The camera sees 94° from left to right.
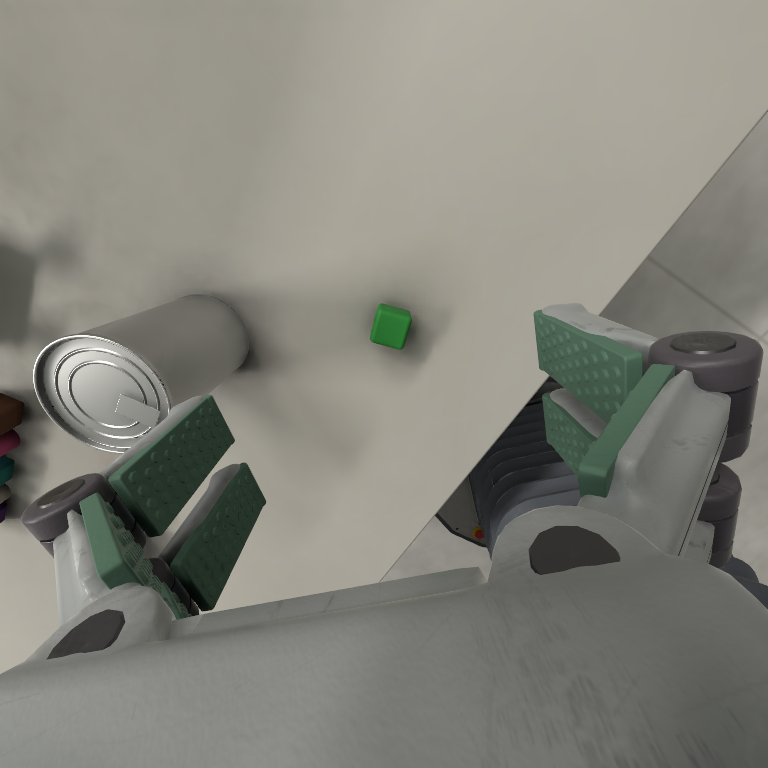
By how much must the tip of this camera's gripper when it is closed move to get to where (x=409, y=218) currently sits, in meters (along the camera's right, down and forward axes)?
(0.021, -0.145, 0.156)

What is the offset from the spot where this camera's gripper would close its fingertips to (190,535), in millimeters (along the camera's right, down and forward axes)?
(-57, 33, -23)

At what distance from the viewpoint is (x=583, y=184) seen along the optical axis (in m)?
0.274

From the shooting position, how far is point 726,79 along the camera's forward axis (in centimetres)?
24.7

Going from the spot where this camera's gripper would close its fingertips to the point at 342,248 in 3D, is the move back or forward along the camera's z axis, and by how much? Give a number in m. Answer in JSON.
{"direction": "forward", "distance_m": 0.166}

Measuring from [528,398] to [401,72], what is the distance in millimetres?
284

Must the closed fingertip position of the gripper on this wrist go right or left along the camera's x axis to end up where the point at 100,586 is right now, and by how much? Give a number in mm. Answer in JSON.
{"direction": "left", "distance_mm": 44}

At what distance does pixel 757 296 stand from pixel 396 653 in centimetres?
151.5

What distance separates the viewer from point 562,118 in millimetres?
257

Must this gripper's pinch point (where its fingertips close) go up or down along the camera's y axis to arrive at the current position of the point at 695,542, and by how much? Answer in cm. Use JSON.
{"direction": "down", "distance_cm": 1.8}

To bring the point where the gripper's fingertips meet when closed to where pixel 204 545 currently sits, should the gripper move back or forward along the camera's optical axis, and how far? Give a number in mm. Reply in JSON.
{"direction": "back", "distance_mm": 23}

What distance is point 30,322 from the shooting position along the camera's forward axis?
0.322 metres

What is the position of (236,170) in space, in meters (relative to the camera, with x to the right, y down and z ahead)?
(-0.113, -0.164, 0.272)

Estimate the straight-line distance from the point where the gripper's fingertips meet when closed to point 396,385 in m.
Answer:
0.216

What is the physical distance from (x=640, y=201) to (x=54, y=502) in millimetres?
379

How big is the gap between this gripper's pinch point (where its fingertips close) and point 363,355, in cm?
20.8

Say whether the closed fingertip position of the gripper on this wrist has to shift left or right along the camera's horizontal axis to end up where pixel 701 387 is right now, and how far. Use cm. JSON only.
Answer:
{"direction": "right", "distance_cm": 5.6}

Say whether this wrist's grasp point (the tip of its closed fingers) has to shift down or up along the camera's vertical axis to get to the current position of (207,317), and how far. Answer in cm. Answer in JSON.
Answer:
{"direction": "up", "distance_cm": 6.4}

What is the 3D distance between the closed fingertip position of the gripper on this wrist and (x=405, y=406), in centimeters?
22.6

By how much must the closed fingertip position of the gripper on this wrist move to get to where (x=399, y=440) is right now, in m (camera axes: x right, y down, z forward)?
(0.016, 0.047, 0.240)
